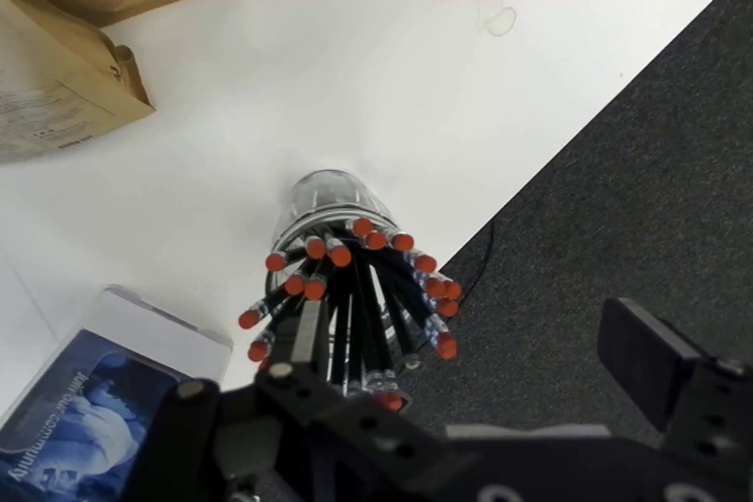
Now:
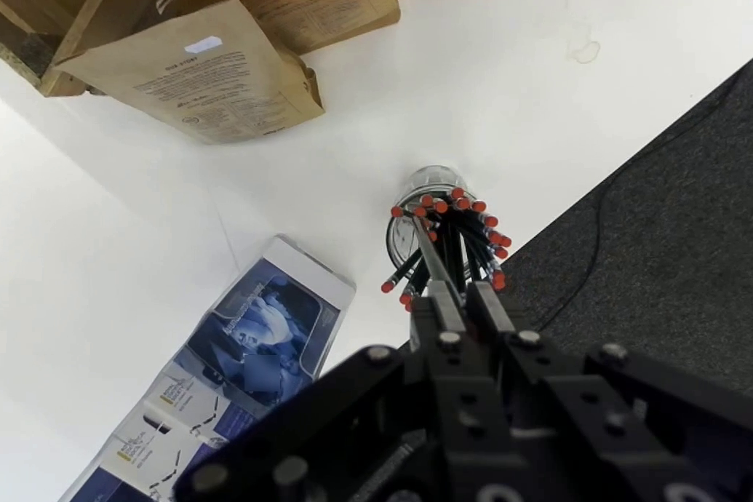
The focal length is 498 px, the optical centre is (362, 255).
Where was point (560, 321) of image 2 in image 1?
[463, 312]
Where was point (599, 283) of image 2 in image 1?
[496, 269]
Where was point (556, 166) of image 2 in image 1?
[474, 168]
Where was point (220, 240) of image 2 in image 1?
[21, 302]
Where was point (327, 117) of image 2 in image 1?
[160, 116]
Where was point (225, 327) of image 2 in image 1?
[15, 468]
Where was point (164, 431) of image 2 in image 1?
out of view
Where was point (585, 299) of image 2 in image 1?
[485, 287]
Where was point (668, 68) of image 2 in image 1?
[598, 39]
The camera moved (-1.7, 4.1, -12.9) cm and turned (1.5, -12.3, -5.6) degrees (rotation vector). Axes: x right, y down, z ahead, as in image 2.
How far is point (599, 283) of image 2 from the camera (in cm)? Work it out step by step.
In image 1: (496, 269)
Lens distortion: small
Corrected for the turn = (496, 269) rotated by (-1.5, 12.3, 5.6) degrees = (617, 304)
Parallax in y = 304 − 283 = 21 px
Pixels from centre = 304 − 255 = 49 px
Depth = (focal length × move down − pixels from centre × move ahead) ÷ parallax = (498 × 4.1 − 49 × (-12.9)) ÷ 21 = (2041.8 − (-632.1)) ÷ 21 = 2673.9 ÷ 21 = 127.3 cm
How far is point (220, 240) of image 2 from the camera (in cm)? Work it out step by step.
In image 1: (21, 302)
Lens distortion: small
Corrected for the turn = (21, 302) rotated by (-1.5, 12.3, 5.6) degrees = (156, 284)
Parallax in x = 156 − 220 = -64 px
Pixels from centre = 156 − 362 = -206 px
Depth = (focal length × move right − pixels from centre × move ahead) ÷ parallax = (498 × (-1.7) − (-206) × (-12.9)) ÷ (-64) = (-846.6 − 2657.4) ÷ (-64) = -3504 ÷ (-64) = 54.8 cm
